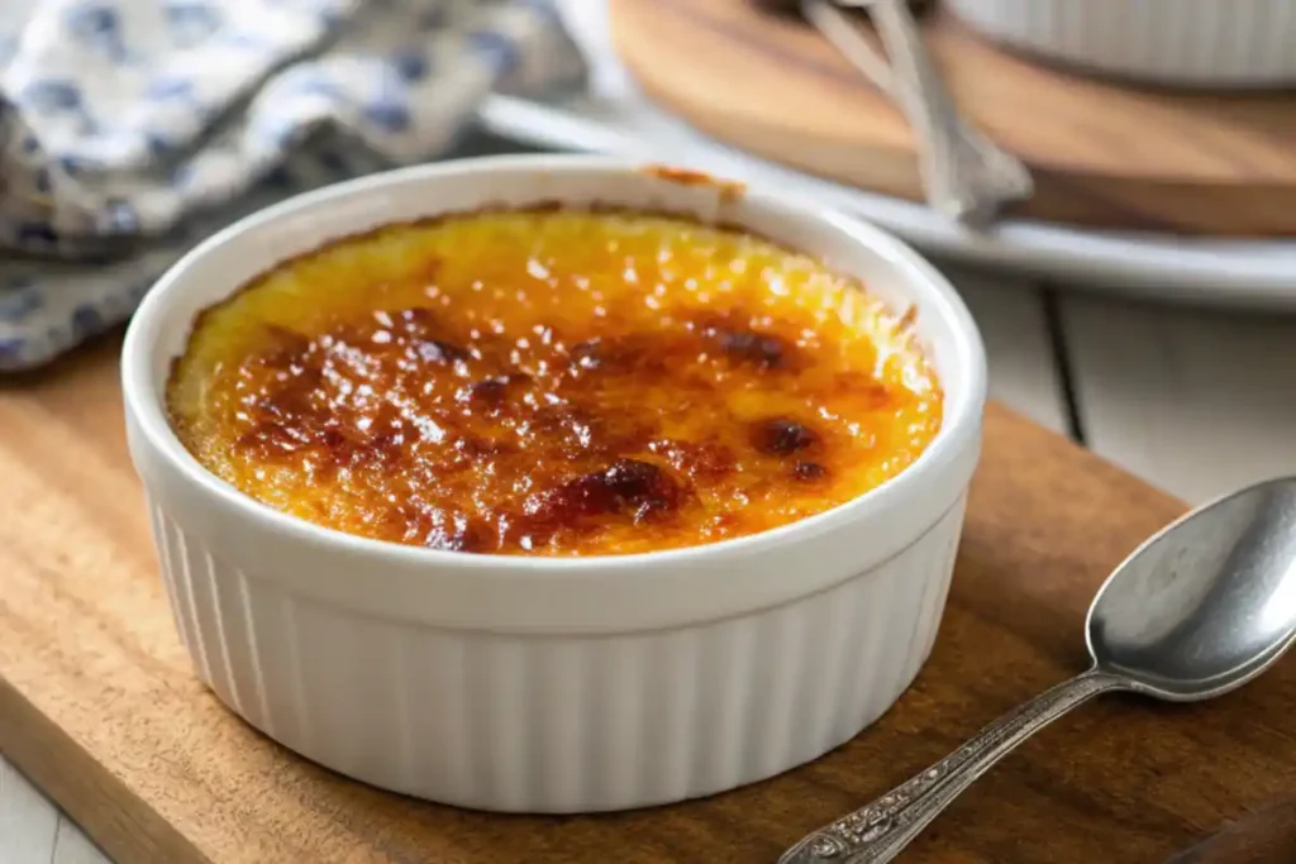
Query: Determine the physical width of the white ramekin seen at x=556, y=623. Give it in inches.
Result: Around 3.5 inches
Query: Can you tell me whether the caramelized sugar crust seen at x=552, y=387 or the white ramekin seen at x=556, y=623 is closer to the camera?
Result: The white ramekin
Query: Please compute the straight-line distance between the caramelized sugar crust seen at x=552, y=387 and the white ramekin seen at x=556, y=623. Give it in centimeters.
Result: Around 5.2 centimeters
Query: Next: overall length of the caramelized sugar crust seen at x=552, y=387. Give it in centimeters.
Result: Around 9.5 centimeters
